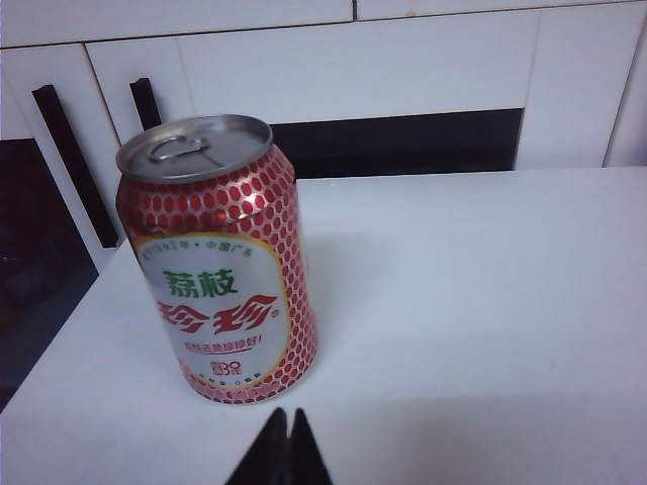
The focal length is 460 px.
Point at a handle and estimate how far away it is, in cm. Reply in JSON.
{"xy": [45, 96], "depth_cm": 35.1}
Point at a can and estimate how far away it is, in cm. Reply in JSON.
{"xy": [207, 204], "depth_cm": 14.7}
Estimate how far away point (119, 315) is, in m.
0.259
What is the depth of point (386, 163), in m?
0.384
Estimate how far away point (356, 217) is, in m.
0.324
